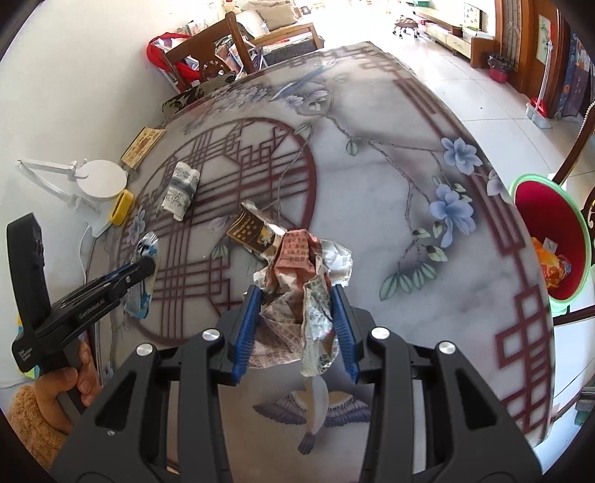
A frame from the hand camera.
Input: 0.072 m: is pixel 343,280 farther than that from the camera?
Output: yes
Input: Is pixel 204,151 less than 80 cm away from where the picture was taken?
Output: yes
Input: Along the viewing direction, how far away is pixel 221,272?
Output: 26.9 cm from the camera.
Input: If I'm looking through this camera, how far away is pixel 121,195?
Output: Looks like 44.0 cm.
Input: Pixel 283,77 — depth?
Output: 45.5 cm from the camera.
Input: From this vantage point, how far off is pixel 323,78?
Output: Somewhere near 39.6 cm.
